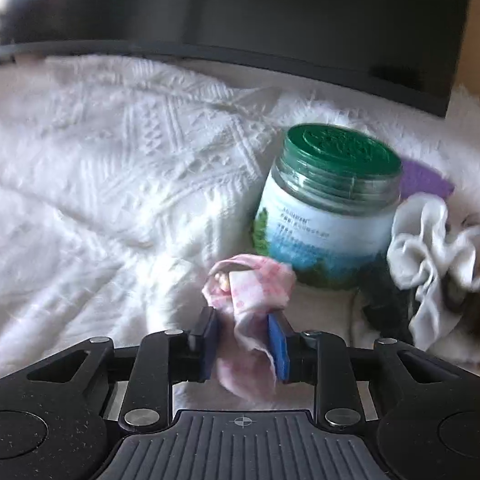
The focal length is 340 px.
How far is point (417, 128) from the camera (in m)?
0.35
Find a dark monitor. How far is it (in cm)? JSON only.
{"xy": [360, 12], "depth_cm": 25.9}
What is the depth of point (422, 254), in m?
0.14
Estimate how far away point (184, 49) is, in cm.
33.7
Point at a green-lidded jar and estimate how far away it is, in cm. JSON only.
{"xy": [330, 197], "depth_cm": 15.8}
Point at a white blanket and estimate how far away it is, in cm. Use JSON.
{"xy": [54, 204], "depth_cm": 22.1}
